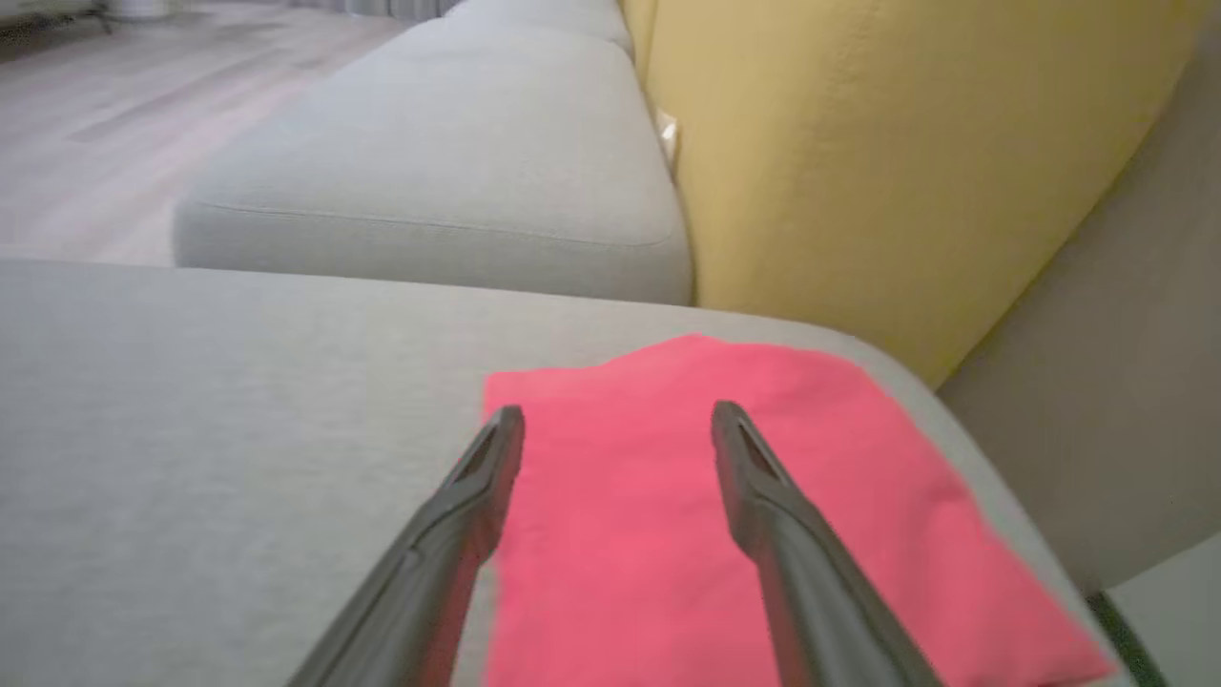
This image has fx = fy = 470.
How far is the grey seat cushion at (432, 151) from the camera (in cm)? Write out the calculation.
Actual size ≈ 49.8 cm
Edge pixels: (244, 137), (665, 169)
Apparent size = √((665 - 244)² + (169 - 137)²) = 422 px
Distance = focal length · actual size / apparent size = 470 · 49.8 / 422 = 55.5 cm
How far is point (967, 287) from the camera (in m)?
0.445
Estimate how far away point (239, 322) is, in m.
0.266
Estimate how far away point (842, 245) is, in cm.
41.2
